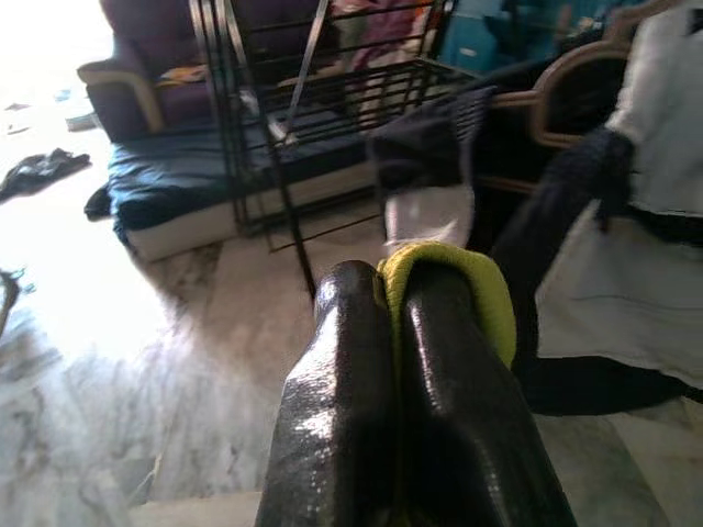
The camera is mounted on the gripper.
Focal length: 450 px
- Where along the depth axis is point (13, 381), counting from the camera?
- approximately 102.3 cm
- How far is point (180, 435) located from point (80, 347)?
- approximately 41.2 cm
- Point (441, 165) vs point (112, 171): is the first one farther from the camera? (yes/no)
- no
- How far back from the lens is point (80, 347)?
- approximately 109.6 cm
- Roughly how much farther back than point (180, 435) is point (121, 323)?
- approximately 27.0 cm
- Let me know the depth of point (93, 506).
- approximately 78.9 cm
